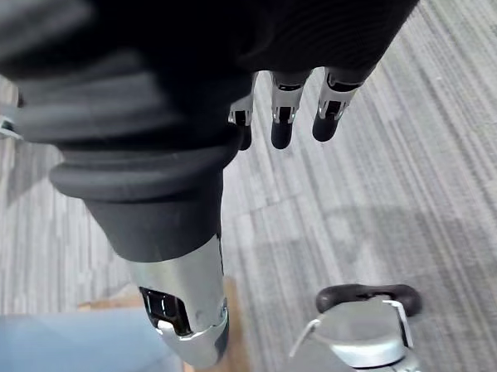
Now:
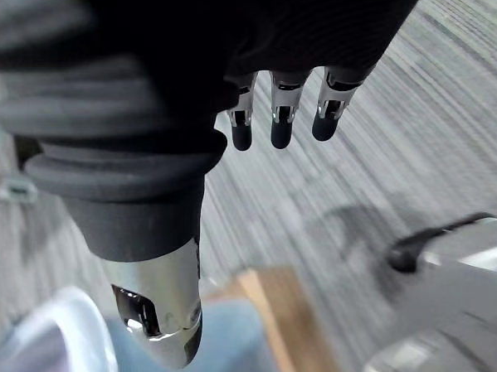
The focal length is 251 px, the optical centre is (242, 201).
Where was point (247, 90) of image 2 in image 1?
on the gripper
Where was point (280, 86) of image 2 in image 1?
on the gripper
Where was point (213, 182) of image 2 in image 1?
hidden
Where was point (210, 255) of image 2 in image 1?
hidden
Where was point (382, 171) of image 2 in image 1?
[337, 216]
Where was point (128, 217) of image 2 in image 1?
on the gripper
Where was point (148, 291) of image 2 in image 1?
on the gripper
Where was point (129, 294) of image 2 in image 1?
on the gripper
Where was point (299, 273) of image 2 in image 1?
[238, 288]
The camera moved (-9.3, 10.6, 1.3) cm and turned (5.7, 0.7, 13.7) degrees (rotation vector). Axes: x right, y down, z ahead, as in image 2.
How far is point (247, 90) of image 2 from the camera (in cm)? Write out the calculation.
Match in image 1: it moves with the camera, so can't triangulate
Depth ≈ 14.1 cm
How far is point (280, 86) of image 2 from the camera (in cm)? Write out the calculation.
Match in image 1: it moves with the camera, so can't triangulate
Depth ≈ 14.7 cm
